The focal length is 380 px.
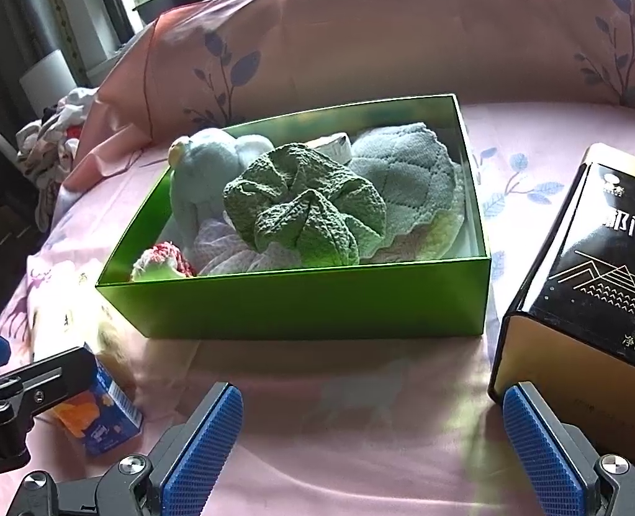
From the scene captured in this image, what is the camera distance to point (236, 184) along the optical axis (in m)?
0.23

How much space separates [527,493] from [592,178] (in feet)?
0.56

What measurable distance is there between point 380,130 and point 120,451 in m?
0.32

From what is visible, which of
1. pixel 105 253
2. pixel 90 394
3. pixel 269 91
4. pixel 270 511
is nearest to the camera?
pixel 270 511

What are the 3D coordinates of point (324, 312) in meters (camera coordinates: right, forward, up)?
(0.004, 0.223, -0.032)

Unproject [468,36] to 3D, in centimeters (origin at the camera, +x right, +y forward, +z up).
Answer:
(18.5, 41.1, 29.5)

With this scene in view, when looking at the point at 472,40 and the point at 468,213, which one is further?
the point at 472,40

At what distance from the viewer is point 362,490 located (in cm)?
17.4

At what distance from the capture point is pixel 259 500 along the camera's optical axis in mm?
185

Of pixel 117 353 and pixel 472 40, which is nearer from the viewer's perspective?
pixel 117 353

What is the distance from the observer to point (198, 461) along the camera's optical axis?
3.32 inches

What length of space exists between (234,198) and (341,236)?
0.232ft

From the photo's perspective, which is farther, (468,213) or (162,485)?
(468,213)

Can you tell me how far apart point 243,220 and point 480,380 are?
17.3 centimetres

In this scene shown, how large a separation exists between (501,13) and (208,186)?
16.60 inches

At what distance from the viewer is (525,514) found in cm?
13.7

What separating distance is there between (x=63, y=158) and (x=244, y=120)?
1.187 ft

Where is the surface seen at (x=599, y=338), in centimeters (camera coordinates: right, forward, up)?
(9.9, 10.6, -2.7)

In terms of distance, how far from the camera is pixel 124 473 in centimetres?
7.0

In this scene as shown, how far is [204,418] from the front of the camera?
9.5 cm

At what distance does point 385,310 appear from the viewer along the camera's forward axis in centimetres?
21.3

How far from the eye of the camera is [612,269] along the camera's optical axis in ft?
0.40

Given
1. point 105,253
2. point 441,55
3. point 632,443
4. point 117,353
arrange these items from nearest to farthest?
point 632,443, point 117,353, point 105,253, point 441,55
